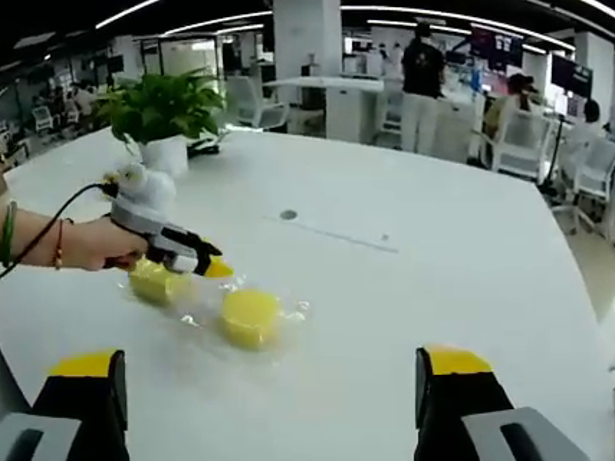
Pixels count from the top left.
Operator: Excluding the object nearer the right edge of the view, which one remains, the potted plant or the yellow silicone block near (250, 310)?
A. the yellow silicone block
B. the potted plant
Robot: B
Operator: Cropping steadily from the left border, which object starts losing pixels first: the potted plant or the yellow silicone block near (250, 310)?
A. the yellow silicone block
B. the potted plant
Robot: B
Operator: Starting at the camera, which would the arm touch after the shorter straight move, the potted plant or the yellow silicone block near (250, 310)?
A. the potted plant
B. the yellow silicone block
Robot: B
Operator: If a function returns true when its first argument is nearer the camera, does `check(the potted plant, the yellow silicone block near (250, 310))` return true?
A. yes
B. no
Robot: B
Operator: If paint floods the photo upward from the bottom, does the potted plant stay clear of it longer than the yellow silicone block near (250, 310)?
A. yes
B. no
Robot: A
